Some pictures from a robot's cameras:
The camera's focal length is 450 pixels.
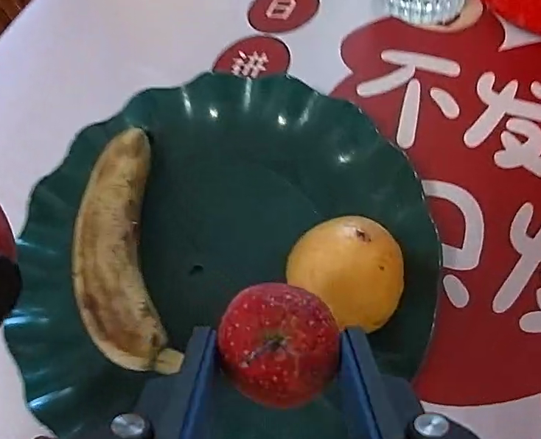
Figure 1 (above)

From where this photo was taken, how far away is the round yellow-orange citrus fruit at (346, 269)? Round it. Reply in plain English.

18 centimeters or so.

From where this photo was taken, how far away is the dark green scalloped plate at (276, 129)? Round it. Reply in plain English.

Depth: 26 centimeters.

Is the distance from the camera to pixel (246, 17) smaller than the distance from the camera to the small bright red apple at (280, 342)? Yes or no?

no

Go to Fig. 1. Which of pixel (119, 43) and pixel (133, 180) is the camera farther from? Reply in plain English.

Pixel (119, 43), I'd say.

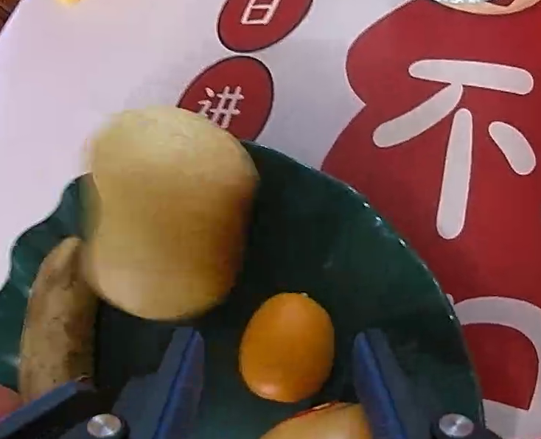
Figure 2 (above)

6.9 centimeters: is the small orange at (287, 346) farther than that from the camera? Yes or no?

yes

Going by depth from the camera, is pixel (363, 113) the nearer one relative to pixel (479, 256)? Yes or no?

no

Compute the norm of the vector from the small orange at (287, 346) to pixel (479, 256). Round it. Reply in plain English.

They're about 8 centimeters apart.

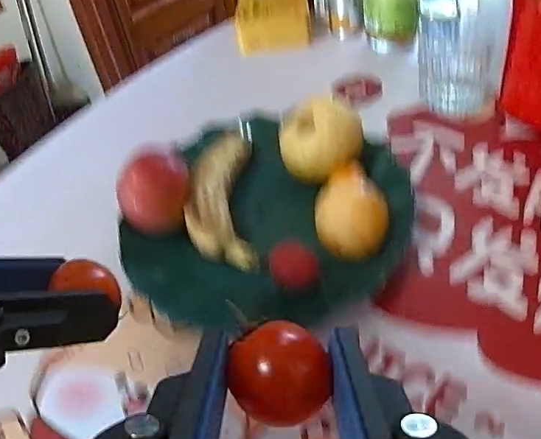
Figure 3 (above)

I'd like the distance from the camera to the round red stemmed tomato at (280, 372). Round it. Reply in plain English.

It's about 10 centimeters away.

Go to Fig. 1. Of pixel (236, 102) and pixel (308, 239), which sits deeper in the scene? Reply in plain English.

Pixel (236, 102), by depth.

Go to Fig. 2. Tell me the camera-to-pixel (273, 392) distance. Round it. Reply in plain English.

That's 14 centimeters.

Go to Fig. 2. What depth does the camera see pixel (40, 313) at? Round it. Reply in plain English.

18 centimeters from the camera.

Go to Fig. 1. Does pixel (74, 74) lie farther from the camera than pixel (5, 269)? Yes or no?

yes

